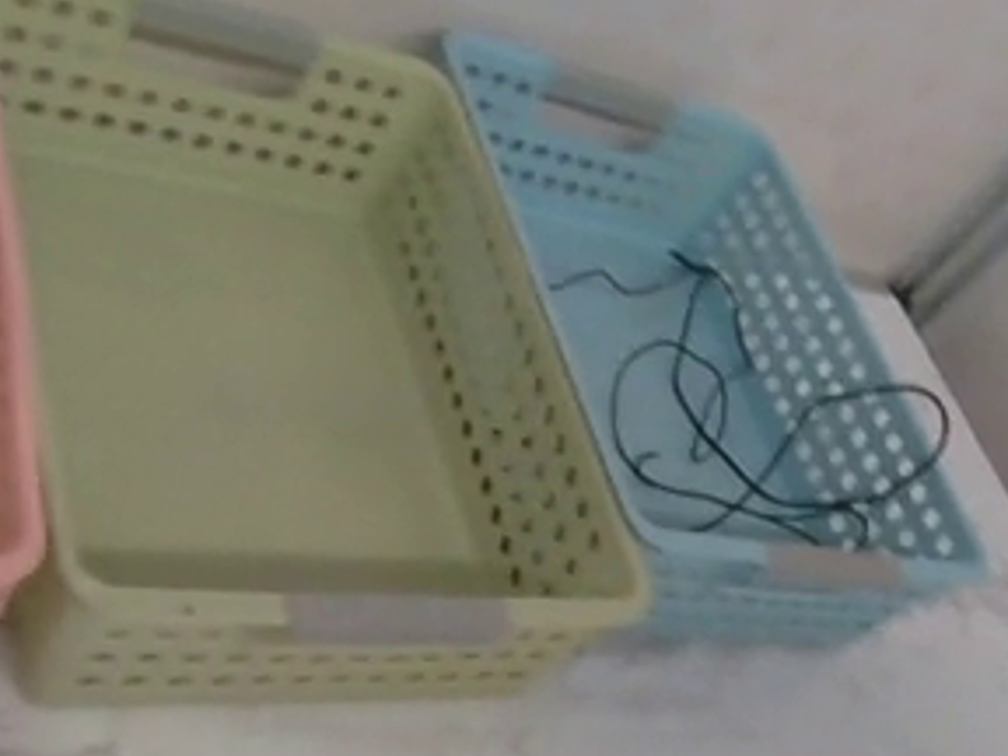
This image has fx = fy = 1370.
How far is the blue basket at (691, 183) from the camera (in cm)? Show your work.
True size ≈ 30.2 cm
Edges: (638, 91), (831, 643)
Apparent size = √((831 - 638)² + (643 - 91)²) = 585 px
Distance = focal length × true size / apparent size = 1370 × 30.2 / 585 = 70.7 cm
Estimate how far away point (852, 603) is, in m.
0.606
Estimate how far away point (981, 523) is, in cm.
79.4
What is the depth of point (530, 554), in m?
0.538
